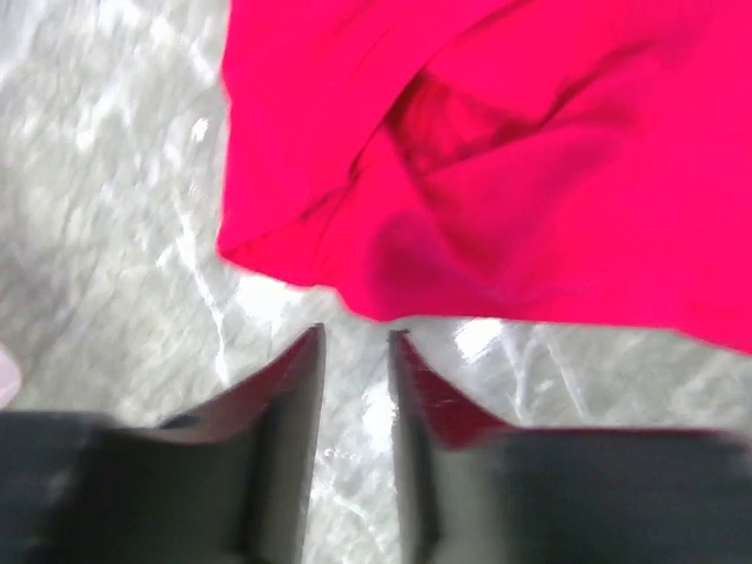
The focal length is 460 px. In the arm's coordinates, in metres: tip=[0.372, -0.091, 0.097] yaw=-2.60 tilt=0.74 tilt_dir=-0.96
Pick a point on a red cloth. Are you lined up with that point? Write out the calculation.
Red cloth: pixel (512, 159)
Spot straight below the gripper: (370, 306)
Gap right in the image ≈ 0.057 m
Gap up in the image ≈ 0.062 m
Image right, in the arm's axes = (cos(yaw), sin(yaw)) = (cos(-2.60), sin(-2.60)) = (-0.857, -0.516)
Image up, in the arm's axes = (-sin(yaw), cos(yaw)) = (0.516, -0.857)
Move = gap right × image right + gap up × image up = 0.057 × (-0.857, -0.516) + 0.062 × (0.516, -0.857) = (-0.017, -0.083) m
New position = tip + move = (0.372, -0.091) + (-0.017, -0.083) = (0.355, -0.174) m
Length of the move = √((-0.017)² + (-0.083)²) = 0.085 m
Lined up (within 0.02 m)? 0.085 ≥ 0.02, so no
